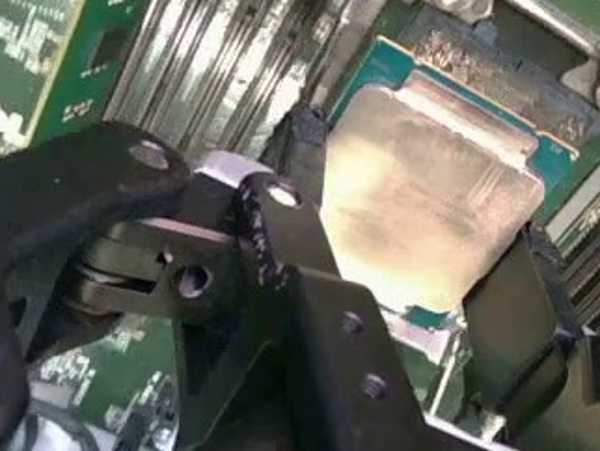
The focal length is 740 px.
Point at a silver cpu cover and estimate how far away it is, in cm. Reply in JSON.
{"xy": [433, 187], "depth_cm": 14.0}
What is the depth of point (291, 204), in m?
0.11
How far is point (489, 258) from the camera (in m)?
0.15
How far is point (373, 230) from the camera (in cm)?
14.6
